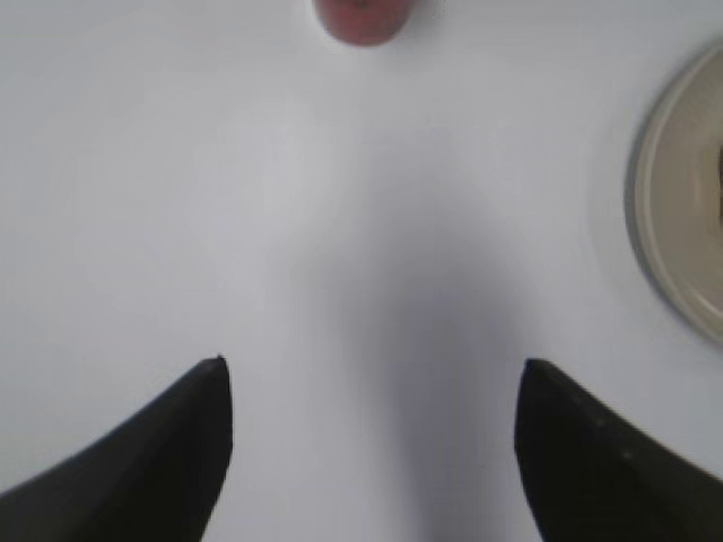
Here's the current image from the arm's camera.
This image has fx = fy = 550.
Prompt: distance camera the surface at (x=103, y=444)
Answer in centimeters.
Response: 8.4 cm

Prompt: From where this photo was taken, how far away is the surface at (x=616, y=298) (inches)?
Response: 11.4 in

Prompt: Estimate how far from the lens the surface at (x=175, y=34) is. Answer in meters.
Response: 0.278 m

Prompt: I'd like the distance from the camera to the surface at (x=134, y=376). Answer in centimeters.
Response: 29.7 cm

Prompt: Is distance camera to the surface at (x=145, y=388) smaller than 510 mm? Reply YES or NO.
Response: YES

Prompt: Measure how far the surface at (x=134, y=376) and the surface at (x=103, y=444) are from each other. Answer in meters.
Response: 0.231 m

